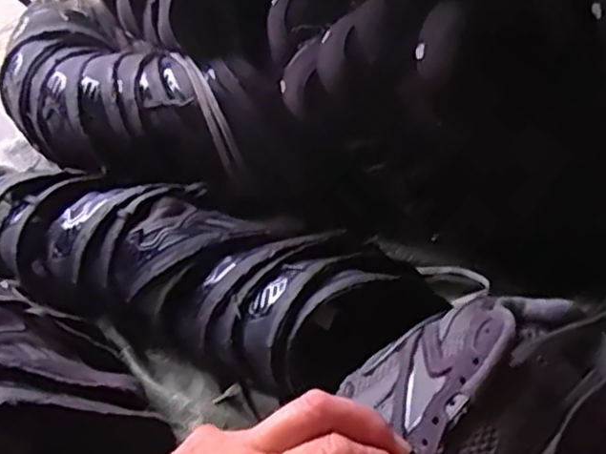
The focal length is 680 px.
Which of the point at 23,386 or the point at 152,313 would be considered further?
the point at 152,313

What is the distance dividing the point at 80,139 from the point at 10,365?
0.27 metres

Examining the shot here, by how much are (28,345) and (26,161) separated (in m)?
0.36

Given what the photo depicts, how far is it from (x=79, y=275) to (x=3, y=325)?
95mm

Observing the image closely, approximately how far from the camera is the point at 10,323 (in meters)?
0.69

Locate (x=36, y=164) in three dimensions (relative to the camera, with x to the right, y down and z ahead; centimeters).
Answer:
(-36.1, -8.5, 93.0)

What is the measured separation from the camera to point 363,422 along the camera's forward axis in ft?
1.00

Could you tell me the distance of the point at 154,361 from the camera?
0.79 meters

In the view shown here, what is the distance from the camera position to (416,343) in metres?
0.37

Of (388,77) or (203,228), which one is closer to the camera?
(388,77)

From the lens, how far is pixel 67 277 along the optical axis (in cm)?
75.8

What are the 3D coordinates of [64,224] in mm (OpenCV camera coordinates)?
(-264, -3, 761)

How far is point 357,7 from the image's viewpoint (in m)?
0.60

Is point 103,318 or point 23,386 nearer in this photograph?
point 23,386

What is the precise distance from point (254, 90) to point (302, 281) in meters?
0.24

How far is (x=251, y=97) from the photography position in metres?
0.81

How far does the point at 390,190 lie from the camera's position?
0.75m

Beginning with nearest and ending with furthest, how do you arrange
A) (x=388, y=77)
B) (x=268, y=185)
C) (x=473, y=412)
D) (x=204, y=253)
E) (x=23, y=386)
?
(x=473, y=412) < (x=388, y=77) < (x=23, y=386) < (x=204, y=253) < (x=268, y=185)

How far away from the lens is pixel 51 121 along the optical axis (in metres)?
0.80

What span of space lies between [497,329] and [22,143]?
79.4 cm

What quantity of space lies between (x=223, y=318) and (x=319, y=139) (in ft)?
0.71

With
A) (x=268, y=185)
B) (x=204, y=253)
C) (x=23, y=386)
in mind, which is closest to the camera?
(x=23, y=386)

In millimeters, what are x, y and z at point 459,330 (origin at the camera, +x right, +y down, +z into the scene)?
(82, 54, 356)
